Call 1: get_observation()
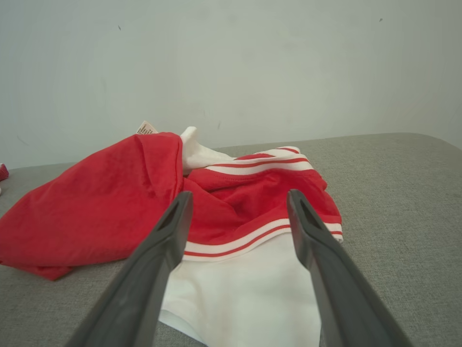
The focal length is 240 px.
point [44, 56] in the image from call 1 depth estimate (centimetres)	55.1
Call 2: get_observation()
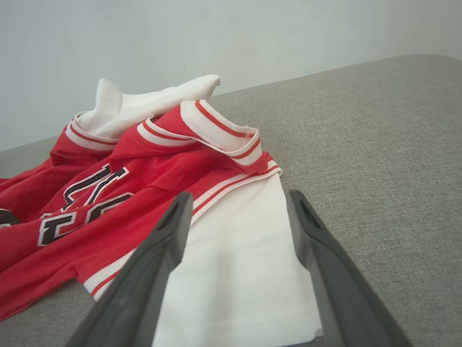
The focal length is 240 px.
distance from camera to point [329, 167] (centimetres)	18.7
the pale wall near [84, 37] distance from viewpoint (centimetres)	49.4
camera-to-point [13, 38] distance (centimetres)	49.9
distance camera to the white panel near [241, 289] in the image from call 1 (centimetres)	18.6
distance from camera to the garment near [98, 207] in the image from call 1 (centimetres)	22.8
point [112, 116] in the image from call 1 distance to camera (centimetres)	60.3
